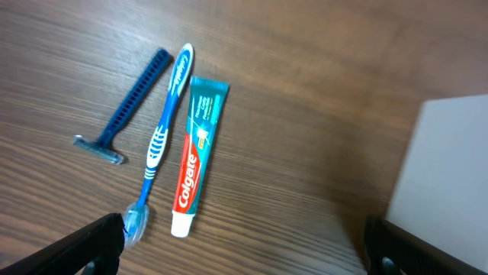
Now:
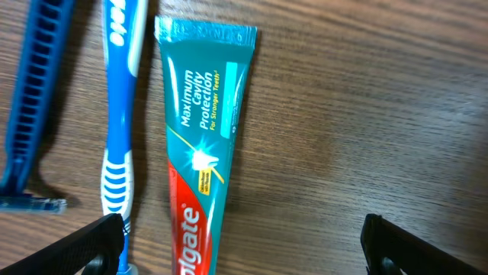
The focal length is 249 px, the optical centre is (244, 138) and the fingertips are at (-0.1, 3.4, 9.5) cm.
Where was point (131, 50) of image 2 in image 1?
[179, 86]
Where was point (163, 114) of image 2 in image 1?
[186, 114]
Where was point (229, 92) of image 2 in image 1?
[216, 106]
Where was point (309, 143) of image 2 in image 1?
[248, 134]
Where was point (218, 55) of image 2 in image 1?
[213, 92]
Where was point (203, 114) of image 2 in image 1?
[204, 113]
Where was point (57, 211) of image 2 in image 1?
[119, 160]
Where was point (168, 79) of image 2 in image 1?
[192, 98]
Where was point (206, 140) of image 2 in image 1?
[204, 124]
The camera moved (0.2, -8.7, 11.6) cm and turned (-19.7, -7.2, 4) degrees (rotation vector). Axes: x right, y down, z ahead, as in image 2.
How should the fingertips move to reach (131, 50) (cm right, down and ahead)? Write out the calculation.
Match in image 1: (179, 86)
Lens distortion: small
Corrected for the turn = (179, 86) rotated by (19.7, 7.2, -4) degrees = (198, -7)
Parallax in x = 198 − 131 = 67 px
Pixels from centre = 198 − 244 = -46 px
Depth = (focal length × move right − pixels from centre × move ahead) / parallax = (249 × 0.2 − (-46) × 11.6) / 67 = (49.8 − (-533.6)) / 67 = 583.4 / 67 = 8.7 cm
Right of the camera = (x − centre x) × depth / focal length = (131 − 244) × 8.7 / 249 = -3.9 cm
Down from the camera = (y − centre y) × depth / focal length = (50 − 138) × 8.7 / 249 = -3.1 cm
From the fingertips = (right, down, depth) − fingertips = (-3.9, -3.1, 8.7) − (-0.1, 3.4, 9.5) = (-3.8, -6.5, -0.8) cm
If I closed now, would that point be between the fingertips? no
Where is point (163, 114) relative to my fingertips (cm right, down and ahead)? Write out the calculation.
Match in image 1: (186, 114)
Lens distortion: small
Corrected for the turn = (186, 114) rotated by (19.7, 7.2, -4) degrees = (210, 26)
Parallax in y = 26 − 114 = -88 px
Pixels from centre = 26 − 138 = -112 px
Depth = (focal length × move down − pixels from centre × move ahead) / parallax = (249 × (-8.7) − (-112) × 11.6) / (-88) = (-2166.3 − (-1299.2)) / (-88) = -867.1 / (-88) = 9.9 cm
Right of the camera = (x − centre x) × depth / focal length = (163 − 244) × 9.9 / 249 = -3.2 cm
Down from the camera = (y − centre y) × depth / focal length = (114 − 138) × 9.9 / 249 = -1.0 cm
From the fingertips = (right, down, depth) − fingertips = (-3.2, -1.0, 9.9) − (-0.1, 3.4, 9.5) = (-3.1, -4.4, 0.4) cm
If I closed now, would that point be between the fingertips? no
